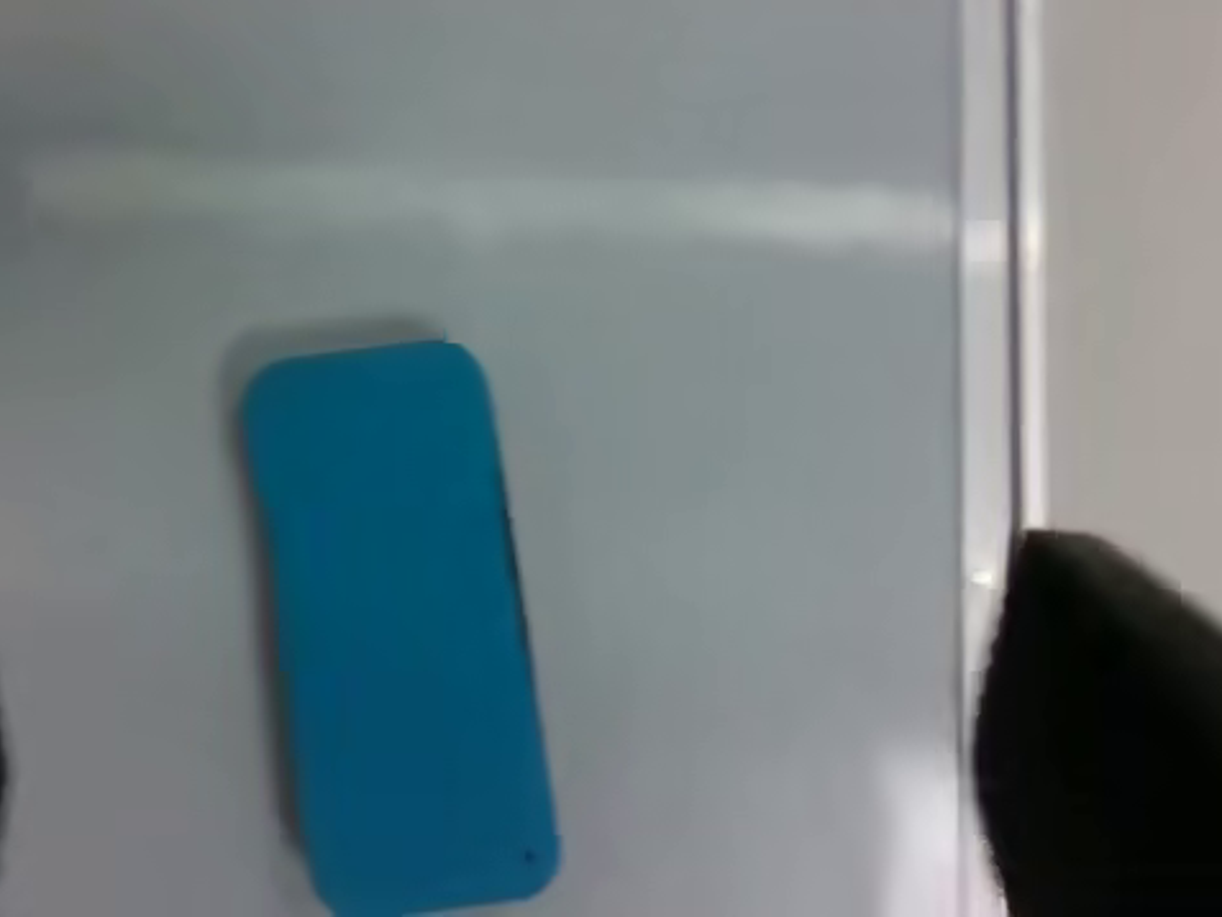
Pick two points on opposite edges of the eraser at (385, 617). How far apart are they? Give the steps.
True size ≈ 5.5 cm
Edge pixels: (260, 635), (521, 598)
Size in pixels = √((521 − 260)² + (635 − 598)²) = 264 px
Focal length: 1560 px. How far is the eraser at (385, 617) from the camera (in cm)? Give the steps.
Depth = focal length × true size / size in pixels = 1560 × 5.5 / 264 = 32.5 cm
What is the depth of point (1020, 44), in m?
0.342
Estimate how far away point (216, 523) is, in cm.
32.5
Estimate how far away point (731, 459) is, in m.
0.330
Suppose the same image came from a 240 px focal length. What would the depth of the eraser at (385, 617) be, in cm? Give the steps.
Depth = focal length × true size / size in pixels = 240 × 5.5 / 264 = 5.0 cm
